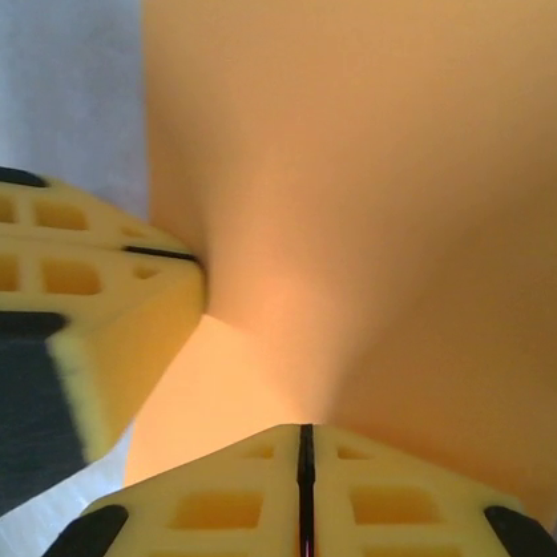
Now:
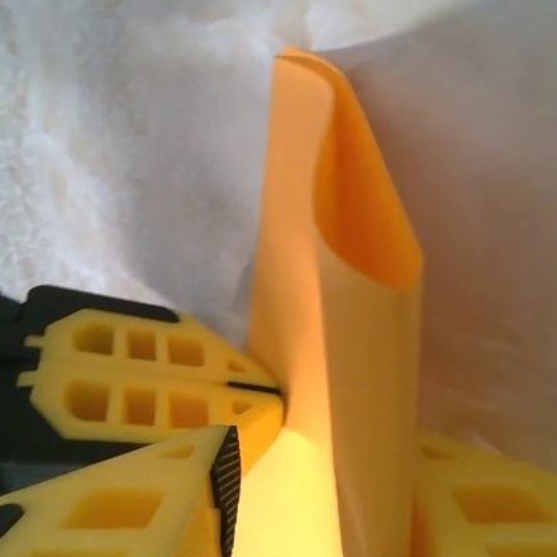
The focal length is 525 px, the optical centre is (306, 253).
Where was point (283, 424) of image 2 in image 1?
[204, 305]
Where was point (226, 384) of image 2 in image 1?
[123, 249]
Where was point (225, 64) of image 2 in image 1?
out of view
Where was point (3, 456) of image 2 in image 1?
moved
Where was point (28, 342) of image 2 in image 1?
out of view
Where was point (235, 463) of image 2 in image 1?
on the gripper
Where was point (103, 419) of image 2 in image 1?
out of view
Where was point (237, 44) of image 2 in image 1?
out of view
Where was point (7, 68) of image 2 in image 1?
out of view
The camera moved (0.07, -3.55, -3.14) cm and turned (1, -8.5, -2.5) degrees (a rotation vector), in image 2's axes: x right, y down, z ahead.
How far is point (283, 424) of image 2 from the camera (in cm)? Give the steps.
In image 1: (204, 305)
Lens distortion: small
Corrected for the turn = (204, 305) rotated by (-1, 8.5, 2.5) degrees = (281, 311)
Parallax in y = 311 - 424 = -113 px
Pixels from centre = 311 - 253 = 58 px
Depth = (focal length * move down - pixels from centre * move ahead) / parallax = (525 * (-3.55) - 58 * (-3.14)) / (-113) = (-1863.75 - (-182.12)) / (-113) = -1681.63 / (-113) = 14.9 cm
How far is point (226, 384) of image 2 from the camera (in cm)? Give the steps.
In image 1: (123, 249)
Lens distortion: small
Corrected for the turn = (123, 249) rotated by (-1, 8.5, 2.5) degrees = (207, 252)
Parallax in y = 252 - 384 = -132 px
Pixels from centre = 252 - 253 = -1 px
Depth = (focal length * move down - pixels from centre * move ahead) / parallax = (525 * (-3.55) - (-1) * (-3.14)) / (-132) = (-1863.75 - 3.14) / (-132) = -1866.89 / (-132) = 14.1 cm
